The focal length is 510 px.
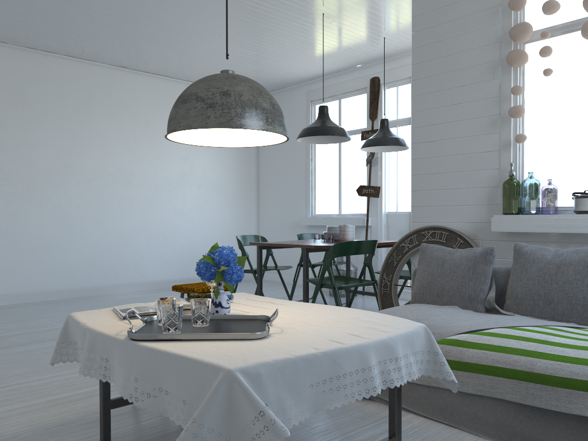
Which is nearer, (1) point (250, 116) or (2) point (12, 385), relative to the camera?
(1) point (250, 116)

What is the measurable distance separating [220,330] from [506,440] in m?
1.65

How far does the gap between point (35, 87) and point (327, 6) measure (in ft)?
14.6

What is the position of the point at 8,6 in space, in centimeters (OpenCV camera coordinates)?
(-330, -259, 589)

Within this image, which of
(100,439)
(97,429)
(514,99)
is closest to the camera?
(100,439)

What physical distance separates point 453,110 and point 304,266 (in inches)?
82.8

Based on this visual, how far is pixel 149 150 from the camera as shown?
28.3 ft

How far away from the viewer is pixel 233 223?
9.86 m

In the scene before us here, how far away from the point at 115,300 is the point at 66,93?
3.21 m

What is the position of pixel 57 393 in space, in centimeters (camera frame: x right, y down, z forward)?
(-163, 113, 351)

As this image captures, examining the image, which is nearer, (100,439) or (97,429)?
(100,439)

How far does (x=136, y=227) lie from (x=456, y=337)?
660 cm

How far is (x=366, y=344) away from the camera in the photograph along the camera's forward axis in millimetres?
2016

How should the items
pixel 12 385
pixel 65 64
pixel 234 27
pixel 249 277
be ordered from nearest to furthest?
pixel 12 385 → pixel 234 27 → pixel 65 64 → pixel 249 277

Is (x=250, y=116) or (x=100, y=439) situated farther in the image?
(x=100, y=439)

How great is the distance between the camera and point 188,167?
9161 mm

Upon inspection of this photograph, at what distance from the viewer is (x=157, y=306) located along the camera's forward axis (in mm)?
2268

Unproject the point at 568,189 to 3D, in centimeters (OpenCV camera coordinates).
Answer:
(208, -31, 386)

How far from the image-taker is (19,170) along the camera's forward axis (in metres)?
7.29

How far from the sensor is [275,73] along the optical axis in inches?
340

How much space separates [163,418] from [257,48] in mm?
5740

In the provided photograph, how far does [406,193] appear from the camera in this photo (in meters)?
7.72

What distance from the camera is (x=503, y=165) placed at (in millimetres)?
4147
